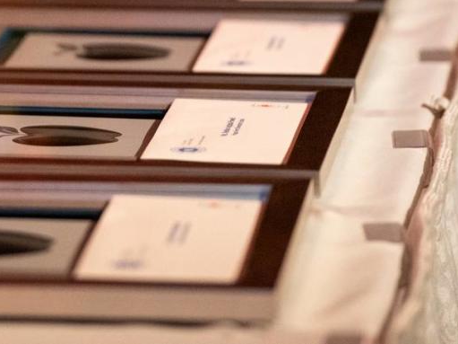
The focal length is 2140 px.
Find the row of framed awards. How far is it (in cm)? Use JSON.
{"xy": [89, 105], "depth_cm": 145.0}
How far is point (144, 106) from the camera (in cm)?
144.5
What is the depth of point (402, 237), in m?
1.251
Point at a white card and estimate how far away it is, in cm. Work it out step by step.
Position in the image: (169, 240)
Endpoints: (83, 251), (254, 231)
Span in the image = sqrt((254 - 83)**2 + (251 - 231)**2) = 172 px
Actual span ~ 9.8 cm
Depth = focal length * actual span / span in the image = 2140 * 9.8 / 172 = 121.9 cm
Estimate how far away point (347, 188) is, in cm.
132.6
